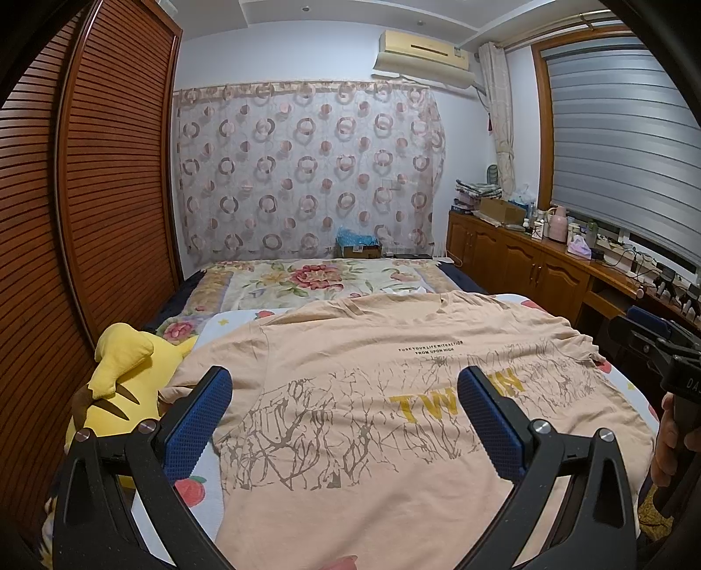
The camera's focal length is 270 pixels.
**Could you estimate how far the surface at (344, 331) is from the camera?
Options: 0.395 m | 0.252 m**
0.395 m

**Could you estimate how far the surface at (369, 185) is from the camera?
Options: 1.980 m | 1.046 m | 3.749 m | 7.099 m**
1.980 m

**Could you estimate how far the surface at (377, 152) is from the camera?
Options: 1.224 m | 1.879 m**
1.879 m

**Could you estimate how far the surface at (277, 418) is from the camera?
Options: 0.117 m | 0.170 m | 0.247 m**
0.247 m

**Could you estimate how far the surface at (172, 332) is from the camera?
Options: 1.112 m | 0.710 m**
0.710 m

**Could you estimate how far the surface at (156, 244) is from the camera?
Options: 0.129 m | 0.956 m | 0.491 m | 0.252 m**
0.956 m

